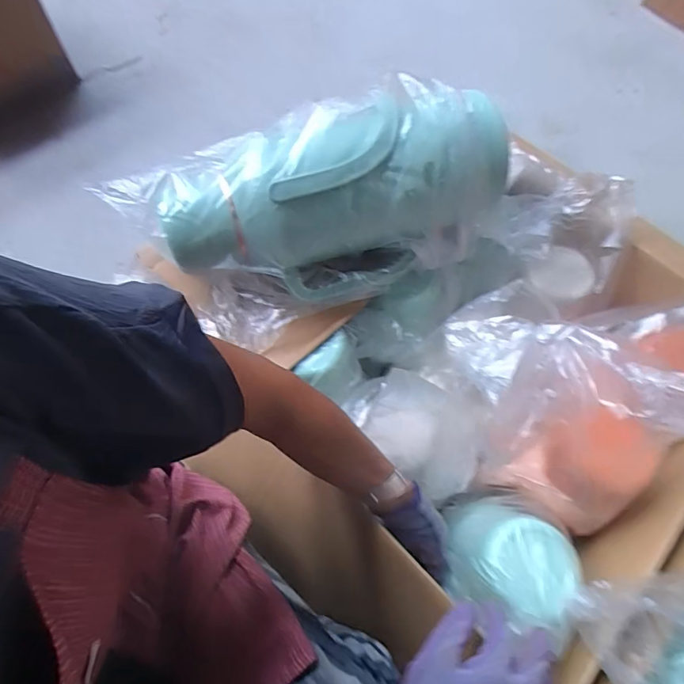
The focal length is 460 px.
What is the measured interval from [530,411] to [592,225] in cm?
27.6

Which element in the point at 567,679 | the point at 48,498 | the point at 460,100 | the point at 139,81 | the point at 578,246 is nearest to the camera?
the point at 48,498

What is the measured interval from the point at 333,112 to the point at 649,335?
1.492 feet

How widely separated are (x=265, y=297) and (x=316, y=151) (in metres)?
0.17

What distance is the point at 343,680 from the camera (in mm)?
386

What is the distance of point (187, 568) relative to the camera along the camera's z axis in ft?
1.48

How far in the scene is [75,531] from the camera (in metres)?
0.26

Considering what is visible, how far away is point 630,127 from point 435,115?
57.75 inches

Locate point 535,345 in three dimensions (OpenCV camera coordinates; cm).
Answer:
(21.4, 0.4, 51.1)

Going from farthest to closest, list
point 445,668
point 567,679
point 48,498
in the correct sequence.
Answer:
point 567,679, point 445,668, point 48,498

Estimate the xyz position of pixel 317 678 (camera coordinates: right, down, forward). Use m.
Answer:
(-0.020, 0.282, 0.386)

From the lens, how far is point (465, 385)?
1.860 ft

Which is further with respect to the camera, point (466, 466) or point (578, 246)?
point (578, 246)

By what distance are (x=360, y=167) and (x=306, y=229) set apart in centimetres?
8.7

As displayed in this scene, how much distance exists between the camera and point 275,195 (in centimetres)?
47.2

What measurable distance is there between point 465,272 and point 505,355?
169mm

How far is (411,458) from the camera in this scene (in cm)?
48.9

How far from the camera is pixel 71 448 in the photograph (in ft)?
0.80

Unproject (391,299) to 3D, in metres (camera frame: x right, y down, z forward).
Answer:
(0.064, -0.055, 0.599)

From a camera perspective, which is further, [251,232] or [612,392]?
[251,232]

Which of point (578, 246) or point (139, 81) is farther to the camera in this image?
point (139, 81)

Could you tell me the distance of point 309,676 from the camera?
1.269 ft

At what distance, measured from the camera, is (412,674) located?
1.119 ft
